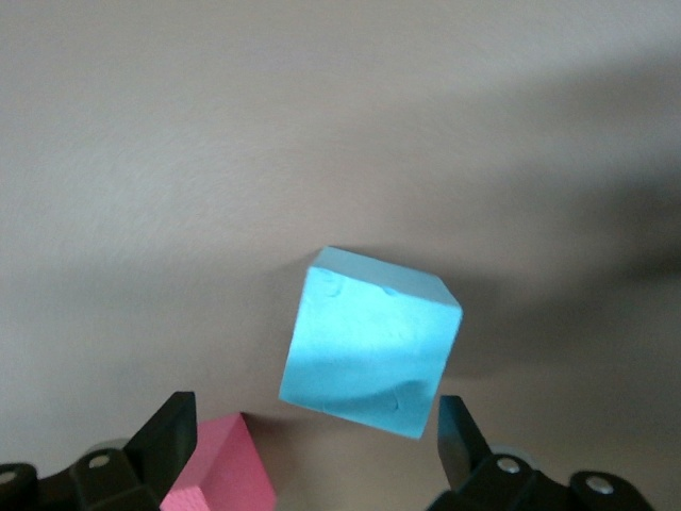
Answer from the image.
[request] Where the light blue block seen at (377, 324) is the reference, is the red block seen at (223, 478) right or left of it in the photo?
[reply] left
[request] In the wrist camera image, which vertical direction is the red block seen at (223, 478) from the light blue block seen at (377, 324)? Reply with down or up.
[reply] down
